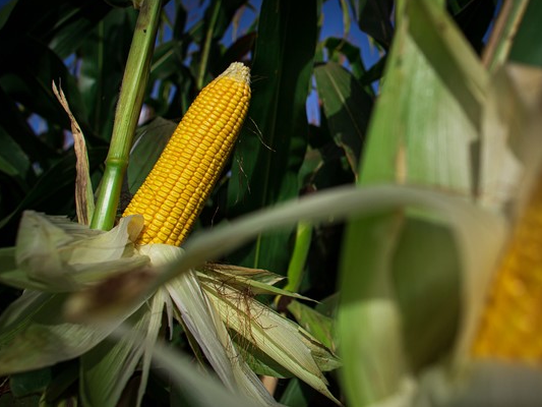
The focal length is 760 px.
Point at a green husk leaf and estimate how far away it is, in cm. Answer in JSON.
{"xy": [74, 250], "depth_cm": 55.5}
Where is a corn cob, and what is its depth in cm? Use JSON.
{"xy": [192, 159], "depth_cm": 68.0}
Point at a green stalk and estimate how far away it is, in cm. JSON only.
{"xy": [127, 109], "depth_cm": 65.9}
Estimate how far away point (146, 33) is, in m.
0.673
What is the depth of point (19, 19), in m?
0.895
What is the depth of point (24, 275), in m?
0.517
